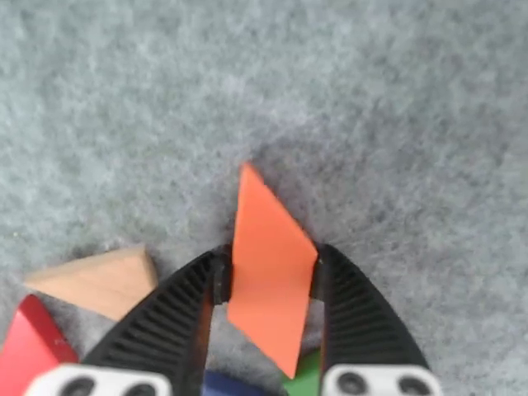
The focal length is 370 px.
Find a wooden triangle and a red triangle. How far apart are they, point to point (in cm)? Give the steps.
Wooden triangle: at (96, 280), depth: about 10.9 cm
Red triangle: at (24, 346), depth: about 11.4 cm
Gap across the image: about 3.3 cm
Depth gap = 11.4 - 10.9 = 0.5 cm
Distance = sqrt(gap across the image^2 + depth gap^2) = sqrt(3.3^2 + 0.5^2) = 3.3 cm
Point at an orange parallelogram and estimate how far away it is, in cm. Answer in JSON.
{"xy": [269, 263], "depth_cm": 11.1}
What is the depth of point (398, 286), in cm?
12.3
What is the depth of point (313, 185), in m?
0.11
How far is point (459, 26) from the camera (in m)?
0.10
